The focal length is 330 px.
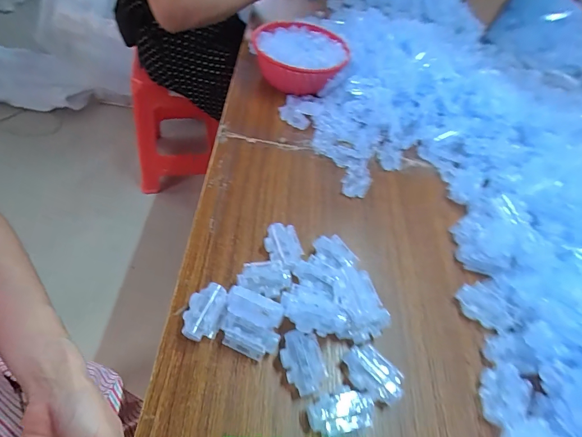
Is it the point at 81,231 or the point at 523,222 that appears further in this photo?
the point at 81,231

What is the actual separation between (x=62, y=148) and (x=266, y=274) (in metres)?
1.32

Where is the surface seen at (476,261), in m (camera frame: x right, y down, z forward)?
(0.269, 0.064, 0.507)

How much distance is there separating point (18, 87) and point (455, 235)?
1.81 meters

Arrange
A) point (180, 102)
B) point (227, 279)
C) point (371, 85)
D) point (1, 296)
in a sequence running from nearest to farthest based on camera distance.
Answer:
1. point (1, 296)
2. point (227, 279)
3. point (371, 85)
4. point (180, 102)

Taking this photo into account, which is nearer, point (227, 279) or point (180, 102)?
point (227, 279)

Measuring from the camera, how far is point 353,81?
68.6 centimetres

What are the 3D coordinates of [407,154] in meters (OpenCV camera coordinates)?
(0.217, -0.118, 0.653)

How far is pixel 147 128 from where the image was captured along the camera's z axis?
117.8 centimetres

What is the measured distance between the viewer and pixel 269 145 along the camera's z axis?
61.9 centimetres

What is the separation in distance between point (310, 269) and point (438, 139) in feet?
1.26

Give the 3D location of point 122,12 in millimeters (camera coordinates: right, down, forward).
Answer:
(-442, -534, 862)

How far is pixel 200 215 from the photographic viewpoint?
19.84 inches

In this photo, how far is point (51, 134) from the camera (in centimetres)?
134.5

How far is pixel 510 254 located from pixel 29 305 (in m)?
0.59

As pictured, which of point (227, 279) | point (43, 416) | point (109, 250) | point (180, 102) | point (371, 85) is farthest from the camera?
point (109, 250)

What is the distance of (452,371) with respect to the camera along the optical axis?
0.42 metres

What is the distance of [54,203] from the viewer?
47.85 inches

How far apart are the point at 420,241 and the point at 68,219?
4.072 feet

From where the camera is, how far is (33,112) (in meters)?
1.40

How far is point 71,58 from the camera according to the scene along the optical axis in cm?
127.1

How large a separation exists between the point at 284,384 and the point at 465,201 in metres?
0.42

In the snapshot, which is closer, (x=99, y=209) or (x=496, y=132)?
(x=496, y=132)
